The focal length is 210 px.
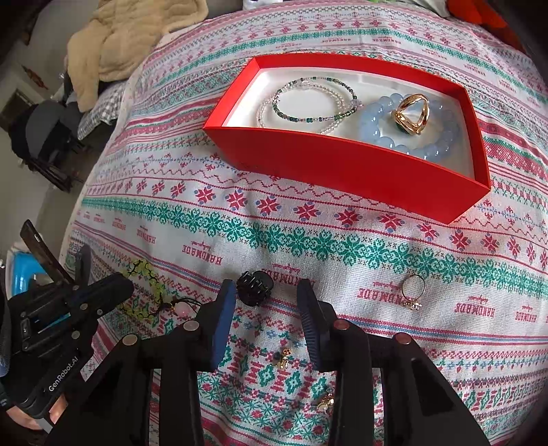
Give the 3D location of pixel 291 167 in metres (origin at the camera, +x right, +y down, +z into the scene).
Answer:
(0.016, -0.044, 0.139)

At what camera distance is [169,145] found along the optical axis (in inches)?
7.94

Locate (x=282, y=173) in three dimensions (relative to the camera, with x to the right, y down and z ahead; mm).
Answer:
(11, -44, 154)

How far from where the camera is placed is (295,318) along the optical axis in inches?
4.97

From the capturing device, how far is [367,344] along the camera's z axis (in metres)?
0.062

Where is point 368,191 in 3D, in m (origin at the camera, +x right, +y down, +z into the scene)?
(0.065, -0.027, 0.125)

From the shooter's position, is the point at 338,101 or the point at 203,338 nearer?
the point at 203,338

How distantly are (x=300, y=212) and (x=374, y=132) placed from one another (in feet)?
0.240

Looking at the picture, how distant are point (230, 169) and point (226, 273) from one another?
0.294ft

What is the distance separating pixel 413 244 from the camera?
10.8 centimetres

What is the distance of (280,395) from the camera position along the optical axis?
10.7 centimetres

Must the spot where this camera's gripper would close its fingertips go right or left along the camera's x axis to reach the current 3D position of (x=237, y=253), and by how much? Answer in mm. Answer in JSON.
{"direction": "left", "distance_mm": 24}

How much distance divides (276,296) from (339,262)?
1.87 inches

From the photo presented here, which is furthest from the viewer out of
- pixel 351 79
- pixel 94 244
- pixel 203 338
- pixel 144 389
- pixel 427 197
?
pixel 94 244

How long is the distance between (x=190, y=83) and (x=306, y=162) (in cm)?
25.1

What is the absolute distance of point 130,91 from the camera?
437mm

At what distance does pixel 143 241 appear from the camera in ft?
0.593

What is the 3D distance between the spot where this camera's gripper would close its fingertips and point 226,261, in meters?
0.042

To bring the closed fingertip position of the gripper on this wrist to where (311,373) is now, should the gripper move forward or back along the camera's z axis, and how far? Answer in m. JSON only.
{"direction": "back", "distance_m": 0.019}

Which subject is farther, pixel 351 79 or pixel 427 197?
pixel 351 79

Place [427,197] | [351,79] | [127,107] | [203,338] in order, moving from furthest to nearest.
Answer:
[127,107]
[351,79]
[427,197]
[203,338]

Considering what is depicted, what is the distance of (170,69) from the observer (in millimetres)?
323

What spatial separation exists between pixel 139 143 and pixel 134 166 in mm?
51

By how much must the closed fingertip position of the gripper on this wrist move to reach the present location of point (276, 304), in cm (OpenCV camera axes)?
(0.4, 1.2, 0.4)

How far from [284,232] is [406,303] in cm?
9.3

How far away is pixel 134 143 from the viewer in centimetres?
23.8

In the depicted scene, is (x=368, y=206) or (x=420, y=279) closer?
(x=420, y=279)
